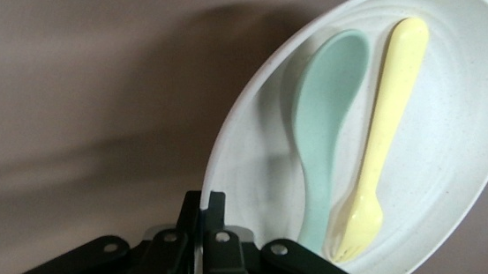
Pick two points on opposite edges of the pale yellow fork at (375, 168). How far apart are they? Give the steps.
Physical span ≈ 14.5 cm
Opposite edges: (353, 257), (415, 17)
Apparent span = √((415 − 353)² + (257 − 17)²) = 248 px
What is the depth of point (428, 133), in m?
0.212
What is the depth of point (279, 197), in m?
0.181
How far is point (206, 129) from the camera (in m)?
0.203
